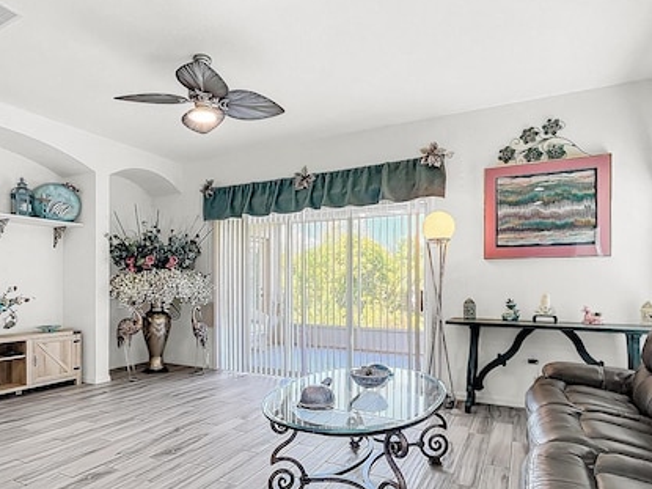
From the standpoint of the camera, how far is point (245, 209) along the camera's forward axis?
5306 millimetres

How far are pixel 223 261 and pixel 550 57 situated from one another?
4.06m

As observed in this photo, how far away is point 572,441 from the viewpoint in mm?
1685

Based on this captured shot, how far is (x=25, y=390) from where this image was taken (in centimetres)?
432

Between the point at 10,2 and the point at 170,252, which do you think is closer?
the point at 10,2

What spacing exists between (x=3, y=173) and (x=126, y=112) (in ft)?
5.31

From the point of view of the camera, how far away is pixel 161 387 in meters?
4.55

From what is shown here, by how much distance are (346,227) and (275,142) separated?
1314 millimetres

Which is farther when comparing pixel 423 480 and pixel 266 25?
pixel 266 25

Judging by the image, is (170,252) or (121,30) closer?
(121,30)

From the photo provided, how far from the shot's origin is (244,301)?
17.7 ft

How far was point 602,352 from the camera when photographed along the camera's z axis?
11.8 ft

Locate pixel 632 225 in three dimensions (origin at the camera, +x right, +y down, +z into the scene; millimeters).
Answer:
(2495, -141, 3582)

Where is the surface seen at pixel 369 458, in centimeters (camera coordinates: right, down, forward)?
(27, 133, 261)

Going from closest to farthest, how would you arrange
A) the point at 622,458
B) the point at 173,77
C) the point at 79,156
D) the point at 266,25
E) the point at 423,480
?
the point at 622,458, the point at 423,480, the point at 266,25, the point at 173,77, the point at 79,156

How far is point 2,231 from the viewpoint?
4.53 metres

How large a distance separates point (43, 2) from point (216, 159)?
313cm

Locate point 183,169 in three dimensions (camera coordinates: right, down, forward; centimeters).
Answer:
(-190, -98, 591)

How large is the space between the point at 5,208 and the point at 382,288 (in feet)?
13.3

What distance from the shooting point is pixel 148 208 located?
240 inches

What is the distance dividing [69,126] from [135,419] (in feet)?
10.0

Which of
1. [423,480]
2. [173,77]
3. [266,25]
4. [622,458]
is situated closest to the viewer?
[622,458]

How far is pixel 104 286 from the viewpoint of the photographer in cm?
490
